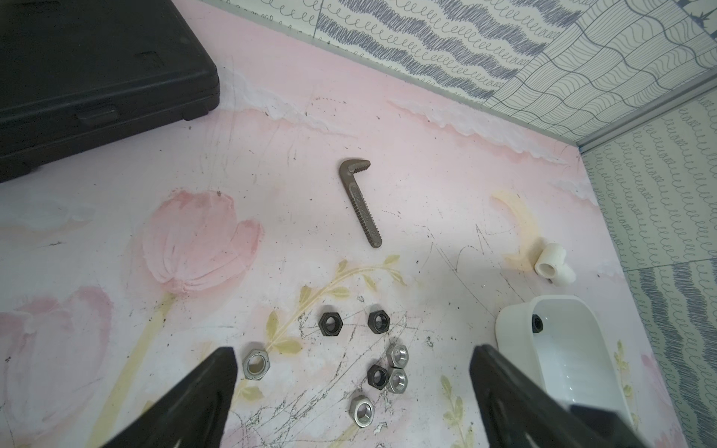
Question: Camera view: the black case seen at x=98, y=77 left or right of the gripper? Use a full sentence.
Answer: Aligning the TCP with the black case seen at x=98, y=77 requires a shift to the left.

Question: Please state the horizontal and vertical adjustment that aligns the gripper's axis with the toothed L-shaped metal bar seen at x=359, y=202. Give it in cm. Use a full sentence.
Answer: Aligning the claw with the toothed L-shaped metal bar seen at x=359, y=202 in the gripper's frame takes 0.6 cm to the right and 6.3 cm down.

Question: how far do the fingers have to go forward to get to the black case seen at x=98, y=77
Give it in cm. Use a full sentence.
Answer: The axial distance from the jaws to the black case seen at x=98, y=77 is 21.4 cm.

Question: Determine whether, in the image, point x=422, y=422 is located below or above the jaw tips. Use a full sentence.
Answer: In the image, point x=422, y=422 is below the jaw tips.

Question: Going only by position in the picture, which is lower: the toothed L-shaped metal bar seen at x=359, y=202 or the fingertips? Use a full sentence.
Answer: The fingertips are lower in the picture.

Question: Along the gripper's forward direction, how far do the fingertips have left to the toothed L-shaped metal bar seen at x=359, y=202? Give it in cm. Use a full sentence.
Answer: Along the tool axis, the toothed L-shaped metal bar seen at x=359, y=202 sits beyond the tool tip by 29.0 cm.

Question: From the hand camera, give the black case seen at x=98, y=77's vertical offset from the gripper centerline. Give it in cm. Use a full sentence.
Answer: In the gripper's frame, the black case seen at x=98, y=77 sits relative to its pointing line, up or down, at 9.3 cm up.

